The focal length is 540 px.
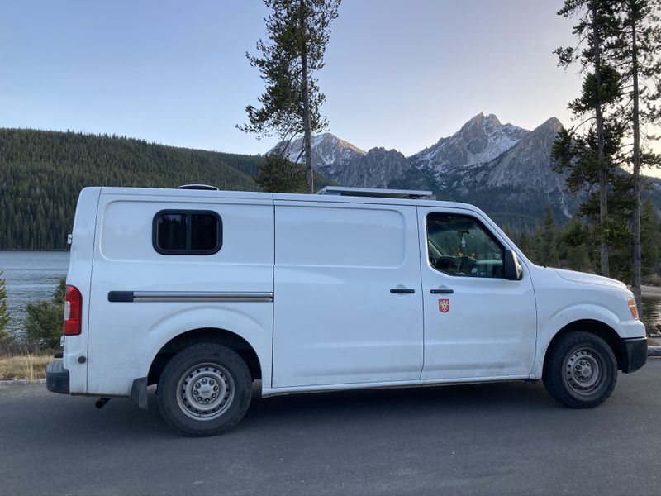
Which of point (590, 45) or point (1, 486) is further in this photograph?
point (590, 45)

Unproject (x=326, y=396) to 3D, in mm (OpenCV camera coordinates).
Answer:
(-45, 1790, 6480)

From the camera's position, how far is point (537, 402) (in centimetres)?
612

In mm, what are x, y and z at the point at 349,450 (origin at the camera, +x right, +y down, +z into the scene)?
(166, 1737, 4598)

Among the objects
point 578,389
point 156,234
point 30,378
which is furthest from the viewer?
point 30,378

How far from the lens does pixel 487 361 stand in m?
5.59

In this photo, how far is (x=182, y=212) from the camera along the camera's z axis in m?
5.02

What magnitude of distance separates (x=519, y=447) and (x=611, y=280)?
2672 millimetres

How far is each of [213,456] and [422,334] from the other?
7.52 feet

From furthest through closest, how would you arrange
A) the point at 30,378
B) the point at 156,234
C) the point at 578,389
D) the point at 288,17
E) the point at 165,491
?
the point at 288,17 → the point at 30,378 → the point at 578,389 → the point at 156,234 → the point at 165,491

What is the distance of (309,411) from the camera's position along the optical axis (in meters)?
5.82

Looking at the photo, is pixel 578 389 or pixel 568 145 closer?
pixel 578 389

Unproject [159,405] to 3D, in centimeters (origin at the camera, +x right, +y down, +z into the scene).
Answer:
(-154, 142, 485)

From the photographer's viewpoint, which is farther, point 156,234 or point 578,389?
point 578,389

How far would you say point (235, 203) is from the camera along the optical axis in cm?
516

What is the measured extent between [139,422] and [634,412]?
5170mm

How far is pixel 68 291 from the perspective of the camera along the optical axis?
4.64 m

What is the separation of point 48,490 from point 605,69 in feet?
65.2

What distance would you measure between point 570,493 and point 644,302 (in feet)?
197

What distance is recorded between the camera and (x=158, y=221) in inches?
195

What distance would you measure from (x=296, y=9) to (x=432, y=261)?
14112 mm

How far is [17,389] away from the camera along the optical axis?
6805 millimetres

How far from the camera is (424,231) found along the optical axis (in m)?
5.62
